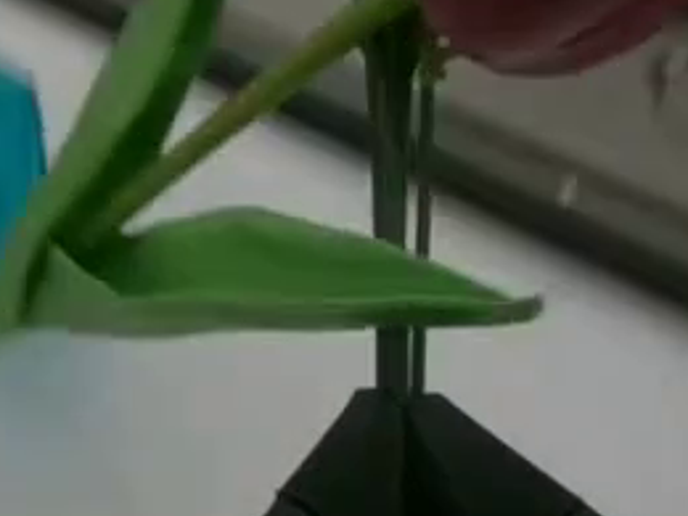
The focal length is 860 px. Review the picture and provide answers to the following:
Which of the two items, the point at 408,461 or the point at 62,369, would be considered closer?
the point at 408,461

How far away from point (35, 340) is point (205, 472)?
9.1 cm

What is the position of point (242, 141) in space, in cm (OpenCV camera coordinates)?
(-5.1, -5.8, 42.8)

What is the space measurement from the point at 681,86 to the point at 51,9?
1964mm

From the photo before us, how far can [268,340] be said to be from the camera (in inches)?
13.41

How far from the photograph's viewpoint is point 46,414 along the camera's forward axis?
0.308m

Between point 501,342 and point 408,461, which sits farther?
point 501,342

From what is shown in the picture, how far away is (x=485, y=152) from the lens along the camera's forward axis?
432 mm

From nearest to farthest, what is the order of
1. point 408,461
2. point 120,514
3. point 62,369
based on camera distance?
point 408,461
point 120,514
point 62,369

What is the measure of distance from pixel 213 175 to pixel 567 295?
17.3cm

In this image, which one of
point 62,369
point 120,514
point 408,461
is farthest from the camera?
point 62,369

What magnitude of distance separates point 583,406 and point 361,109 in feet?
0.627

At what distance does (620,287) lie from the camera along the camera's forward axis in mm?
374

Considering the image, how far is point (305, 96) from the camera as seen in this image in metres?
0.447

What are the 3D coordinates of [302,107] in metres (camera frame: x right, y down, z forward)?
(-0.021, -0.078, 0.441)

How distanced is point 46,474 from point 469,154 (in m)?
0.248

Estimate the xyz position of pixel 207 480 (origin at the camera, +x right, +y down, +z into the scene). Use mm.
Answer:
(-48, 77, 294)

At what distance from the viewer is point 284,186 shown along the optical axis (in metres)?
0.405

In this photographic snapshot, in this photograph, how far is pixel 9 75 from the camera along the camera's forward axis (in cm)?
29.3

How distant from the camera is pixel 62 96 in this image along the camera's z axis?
1.462 feet

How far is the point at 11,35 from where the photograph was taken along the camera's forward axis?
1.579ft

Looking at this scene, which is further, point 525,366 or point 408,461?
point 525,366

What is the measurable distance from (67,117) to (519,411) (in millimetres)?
268
